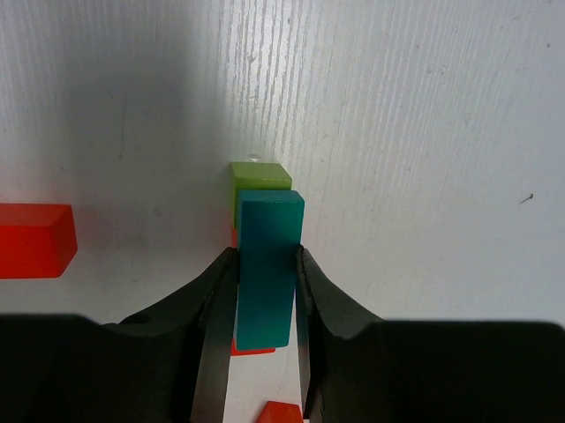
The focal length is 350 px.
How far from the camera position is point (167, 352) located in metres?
0.052

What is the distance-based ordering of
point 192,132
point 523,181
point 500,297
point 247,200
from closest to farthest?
1. point 247,200
2. point 192,132
3. point 523,181
4. point 500,297

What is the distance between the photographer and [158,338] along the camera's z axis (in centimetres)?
4.9

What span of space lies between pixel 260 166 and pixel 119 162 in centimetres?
6.4

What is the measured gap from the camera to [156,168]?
0.161 meters

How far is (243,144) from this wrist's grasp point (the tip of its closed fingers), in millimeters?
55

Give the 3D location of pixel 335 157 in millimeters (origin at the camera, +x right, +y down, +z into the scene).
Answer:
(27, -31, 178)

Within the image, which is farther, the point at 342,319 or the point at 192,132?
the point at 192,132

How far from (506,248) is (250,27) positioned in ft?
0.690

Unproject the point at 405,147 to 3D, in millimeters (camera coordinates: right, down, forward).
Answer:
(66, -37, 184)

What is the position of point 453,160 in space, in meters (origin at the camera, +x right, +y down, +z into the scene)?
(0.096, -0.032, 0.194)

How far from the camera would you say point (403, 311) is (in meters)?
0.233

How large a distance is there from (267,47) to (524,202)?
0.186 meters

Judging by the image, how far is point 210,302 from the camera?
0.088 m

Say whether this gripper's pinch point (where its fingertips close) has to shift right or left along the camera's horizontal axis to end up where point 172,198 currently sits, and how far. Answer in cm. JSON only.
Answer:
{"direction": "left", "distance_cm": 4.7}

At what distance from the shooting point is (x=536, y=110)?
19.2cm

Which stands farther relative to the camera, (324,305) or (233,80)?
(233,80)

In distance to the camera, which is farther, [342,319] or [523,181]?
[523,181]

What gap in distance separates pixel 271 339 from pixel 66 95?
0.138 metres

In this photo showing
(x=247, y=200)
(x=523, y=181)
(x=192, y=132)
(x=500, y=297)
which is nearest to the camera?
(x=247, y=200)

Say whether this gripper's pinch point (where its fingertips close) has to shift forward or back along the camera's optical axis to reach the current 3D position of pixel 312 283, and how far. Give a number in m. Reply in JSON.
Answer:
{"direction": "back", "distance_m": 0.047}

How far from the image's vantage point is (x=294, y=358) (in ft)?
0.752

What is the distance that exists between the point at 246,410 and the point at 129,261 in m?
0.140

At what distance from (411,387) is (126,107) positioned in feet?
0.505

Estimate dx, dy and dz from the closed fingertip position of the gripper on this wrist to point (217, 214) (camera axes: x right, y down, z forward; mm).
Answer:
(-27, -18, 27)

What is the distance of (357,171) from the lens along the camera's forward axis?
18.4 cm

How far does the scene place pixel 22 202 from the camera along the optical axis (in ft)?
0.503
